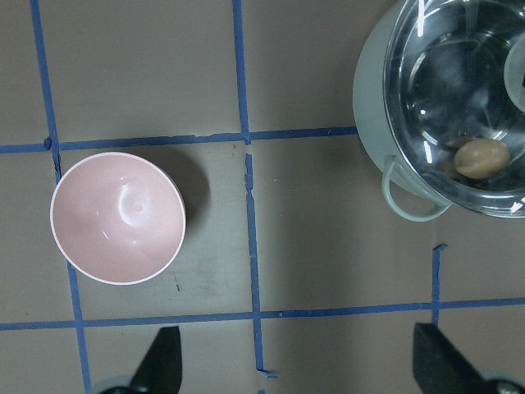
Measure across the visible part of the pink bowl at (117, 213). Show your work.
Real span ≈ 14.9 cm
Opposite edges: (117, 153), (117, 284)
Apparent span = 284 - 153 = 131 px
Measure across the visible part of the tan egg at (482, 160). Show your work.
Real span ≈ 3.8 cm
Opposite edges: (482, 139), (482, 178)
Apparent span = 178 - 139 = 39 px
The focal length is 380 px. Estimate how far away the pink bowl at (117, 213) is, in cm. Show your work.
Depth = focal length × real span / apparent span = 380 × 14.9 / 131 = 43.2 cm
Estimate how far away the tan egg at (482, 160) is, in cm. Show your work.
Depth = focal length × real span / apparent span = 380 × 3.8 / 39 = 37.0 cm
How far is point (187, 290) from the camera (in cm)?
50.5
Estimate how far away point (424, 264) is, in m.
0.498
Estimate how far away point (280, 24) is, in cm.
44.8
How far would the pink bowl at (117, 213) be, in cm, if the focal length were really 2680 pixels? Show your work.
Depth = focal length × real span / apparent span = 2680 × 14.9 / 131 = 304.8 cm
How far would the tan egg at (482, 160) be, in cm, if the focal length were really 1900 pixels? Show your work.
Depth = focal length × real span / apparent span = 1900 × 3.8 / 39 = 185.1 cm
